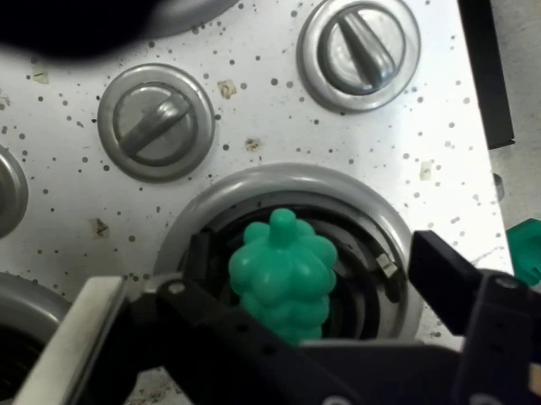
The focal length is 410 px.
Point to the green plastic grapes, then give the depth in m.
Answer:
(283,269), 0.151 m

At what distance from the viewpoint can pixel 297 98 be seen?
19.3 cm

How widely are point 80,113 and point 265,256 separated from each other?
0.369 ft

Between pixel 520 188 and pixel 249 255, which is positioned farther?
pixel 520 188

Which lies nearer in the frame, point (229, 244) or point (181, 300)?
point (181, 300)

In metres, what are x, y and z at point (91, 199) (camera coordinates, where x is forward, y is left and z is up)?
(0.197, 0.088, 0.001)

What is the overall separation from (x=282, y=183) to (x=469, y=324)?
11.1 centimetres

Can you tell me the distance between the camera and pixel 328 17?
181 mm

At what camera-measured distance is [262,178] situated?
0.193 m

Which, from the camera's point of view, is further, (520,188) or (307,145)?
(520,188)

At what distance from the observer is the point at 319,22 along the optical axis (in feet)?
0.593

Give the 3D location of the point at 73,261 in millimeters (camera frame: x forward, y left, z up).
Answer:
(204, 100, -30)

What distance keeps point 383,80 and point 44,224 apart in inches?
6.84

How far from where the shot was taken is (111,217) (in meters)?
0.200

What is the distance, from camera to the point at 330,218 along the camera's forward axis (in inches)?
7.54

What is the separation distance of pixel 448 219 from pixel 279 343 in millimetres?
151

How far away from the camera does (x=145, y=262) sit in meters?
0.206

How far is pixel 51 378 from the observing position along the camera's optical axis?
80mm
